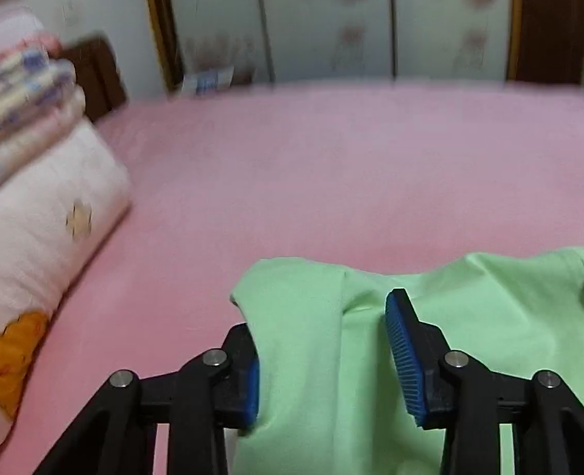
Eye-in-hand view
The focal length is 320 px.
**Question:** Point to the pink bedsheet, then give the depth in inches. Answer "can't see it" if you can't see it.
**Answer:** x=382, y=176, 23 in

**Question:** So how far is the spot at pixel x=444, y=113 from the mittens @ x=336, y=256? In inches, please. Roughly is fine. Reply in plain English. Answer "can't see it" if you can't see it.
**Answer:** can't see it

